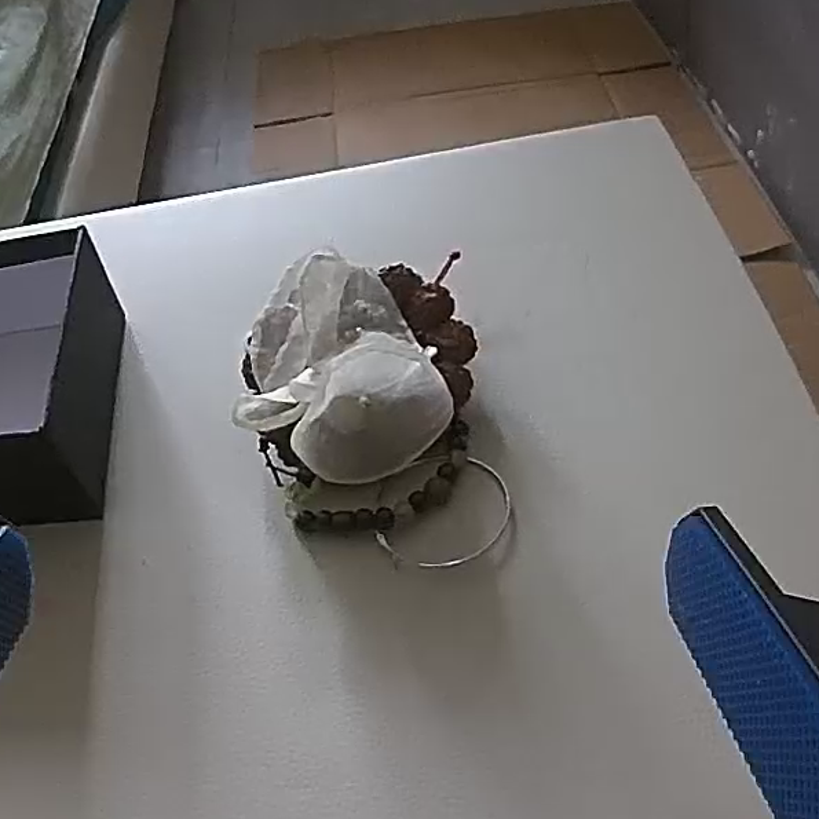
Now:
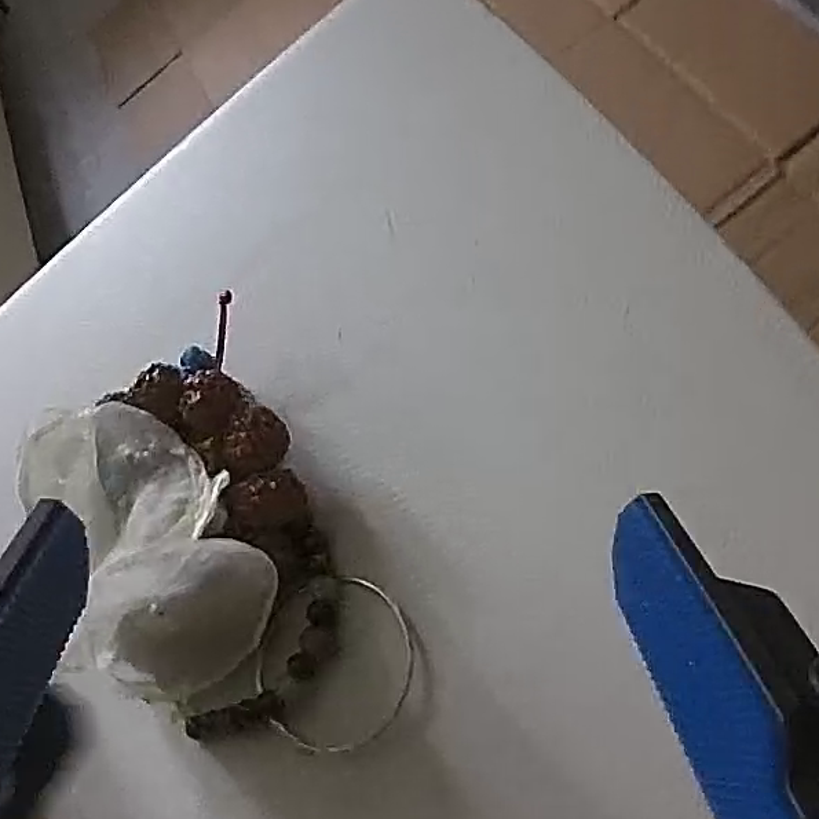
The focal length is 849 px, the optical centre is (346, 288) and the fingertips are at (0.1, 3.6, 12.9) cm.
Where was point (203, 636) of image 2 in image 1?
[376, 442]
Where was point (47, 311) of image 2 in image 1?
[233, 219]
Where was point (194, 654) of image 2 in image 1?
[359, 454]
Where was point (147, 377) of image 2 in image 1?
[394, 269]
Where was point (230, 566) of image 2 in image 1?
[429, 398]
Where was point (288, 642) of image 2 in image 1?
[415, 482]
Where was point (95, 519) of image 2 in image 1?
[320, 338]
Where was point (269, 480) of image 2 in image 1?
[458, 369]
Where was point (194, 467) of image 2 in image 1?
[410, 336]
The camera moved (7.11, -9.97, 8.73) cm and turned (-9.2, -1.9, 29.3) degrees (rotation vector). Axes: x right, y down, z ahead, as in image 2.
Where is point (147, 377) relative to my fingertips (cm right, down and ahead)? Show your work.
In image 1: (394, 269)
Lens distortion: small
With the camera's turn undone = (394, 269) rotated by (9.2, 1.9, -29.3) degrees = (372, 108)
Disparity in y = 108 − 377 = -269 px
Pixels from centre = 108 − 288 = -180 px
Depth = (focal length × move down − pixels from centre × move ahead) / disparity = (849 × (-9.97) − (-180) × 8.73) / (-269) = (-8464.53 − (-1571.4)) / (-269) = -6893.13 / (-269) = 25.6 cm
Right of the camera ≈ -6.1 cm
Down from the camera ≈ 2.8 cm
Offset = (right, down, depth) − fingertips = (-6.1, 2.8, 25.6) − (0.1, 3.6, 12.9) = (-6.2, -0.8, 12.7) cm
Between the fingers? no
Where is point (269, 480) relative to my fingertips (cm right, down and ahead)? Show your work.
In image 1: (458, 369)
Lens distortion: small
With the camera's turn undone = (458, 369) rotated by (9.2, 1.9, -29.3) degrees = (477, 165)
Disparity in y = 165 − 480 = -315 px
Pixels from centre = 165 − 288 = -123 px
Depth = (focal length × move down − pixels from centre × move ahead) / disparity = (849 × (-9.97) − (-123) × 8.73) / (-315) = (-8464.53 − (-1073.79)) / (-315) = -7390.74 / (-315) = 23.5 cm
Right of the camera ≈ -2.2 cm
Down from the camera ≈ 5.5 cm
Offset = (right, down, depth) − fingertips = (-2.2, 5.5, 23.5) − (0.1, 3.6, 12.9) = (-2.3, 1.9, 10.6) cm
Between the fingers? no
